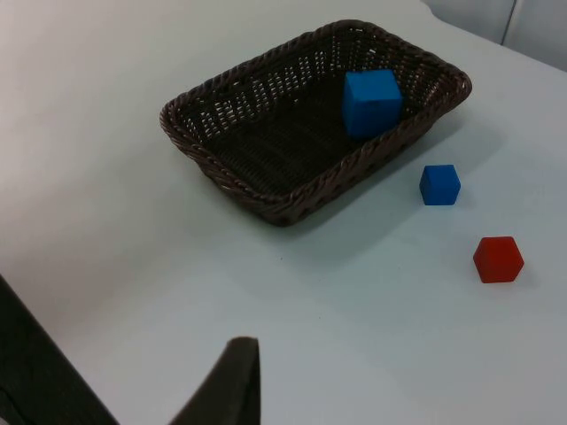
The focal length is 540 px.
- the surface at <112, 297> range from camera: 47cm
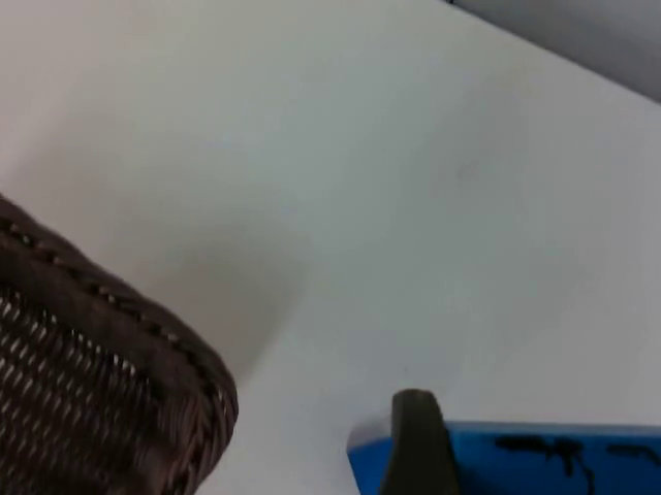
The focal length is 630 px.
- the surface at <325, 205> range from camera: 42cm
